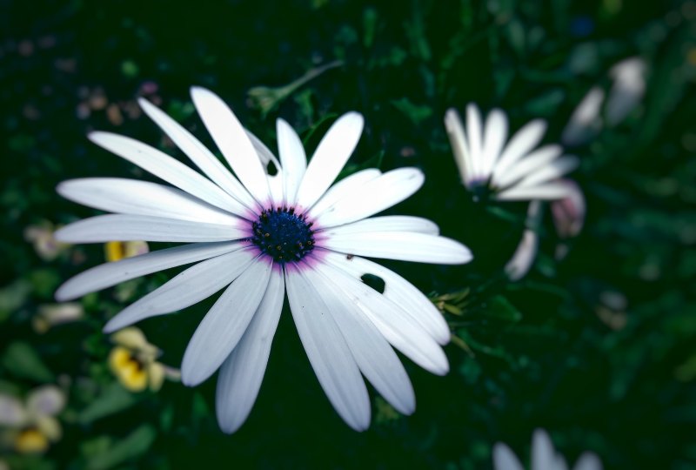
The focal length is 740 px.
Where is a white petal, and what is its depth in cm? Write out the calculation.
Position in the image: (144, 230)
Endpoints: (57, 230), (247, 231)
Size in the image = sqrt((247 - 57)^2 + (231 - 230)^2) = 190 px
True size ≈ 2.8 cm
Distance from the camera = focal length * true size / size in the image = 740 * 2.8 / 190 = 10.9 cm
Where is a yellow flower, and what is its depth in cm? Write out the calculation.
Position in the image: (137, 362)
Endpoints: (112, 334), (160, 387)
Size in the image = sqrt((160 - 112)^2 + (387 - 334)^2) = 72 px
True size ≈ 1.6 cm
Distance from the camera = focal length * true size / size in the image = 740 * 1.6 / 72 = 16.4 cm
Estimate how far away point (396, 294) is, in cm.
11.6
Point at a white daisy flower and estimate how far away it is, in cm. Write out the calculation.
Position in the image: (271, 258)
Endpoints: (66, 182), (445, 339)
Size in the image = sqrt((445 - 66)^2 + (339 - 182)^2) = 410 px
True size ≈ 6.4 cm
Distance from the camera = focal length * true size / size in the image = 740 * 6.4 / 410 = 11.6 cm
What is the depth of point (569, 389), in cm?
19.6
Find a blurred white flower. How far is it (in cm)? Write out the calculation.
Position in the image: (507, 157)
Endpoints: (445, 124), (566, 187)
Size in the image = sqrt((566 - 445)^2 + (187 - 124)^2) = 136 px
True size ≈ 3.0 cm
Distance from the camera = focal length * true size / size in the image = 740 * 3.0 / 136 = 16.3 cm
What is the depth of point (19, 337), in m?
0.213
